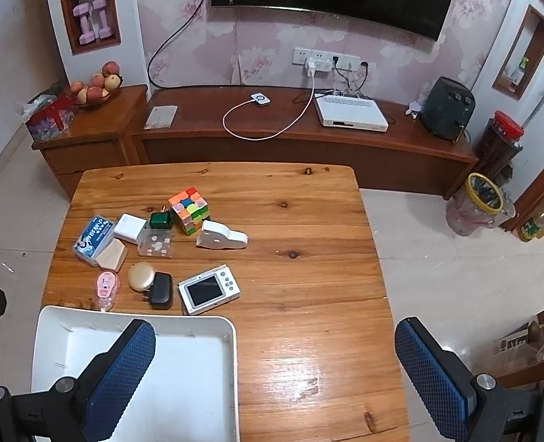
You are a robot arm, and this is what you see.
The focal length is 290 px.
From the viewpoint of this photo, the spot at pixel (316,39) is 1160 mm away.
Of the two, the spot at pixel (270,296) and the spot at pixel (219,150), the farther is the spot at pixel (219,150).
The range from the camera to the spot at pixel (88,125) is 975 mm.
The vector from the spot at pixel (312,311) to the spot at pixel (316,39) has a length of 1240 mm.
